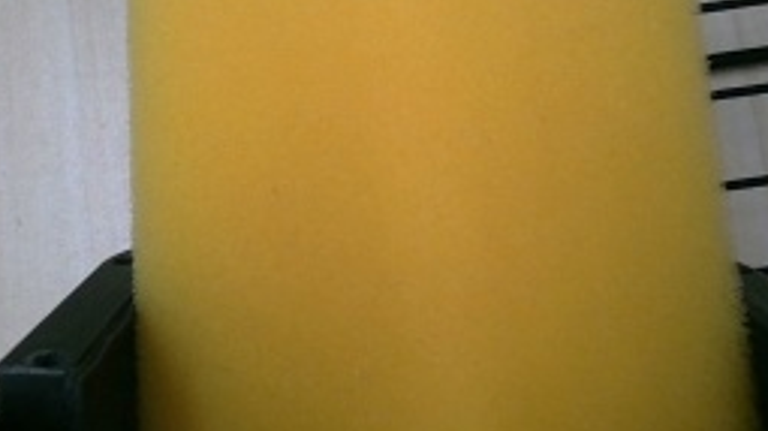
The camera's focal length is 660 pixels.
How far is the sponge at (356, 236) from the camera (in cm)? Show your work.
Actual size ≈ 6.7 cm
Endpoints: (136, 241), (724, 228)
Size in the image = √((724 - 136)² + (241 - 228)²) = 588 px
Depth = focal length · actual size / size in the image = 660 · 6.7 / 588 = 7.5 cm
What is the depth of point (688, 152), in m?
0.07
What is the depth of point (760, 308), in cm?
7.5
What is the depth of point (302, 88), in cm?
7.2
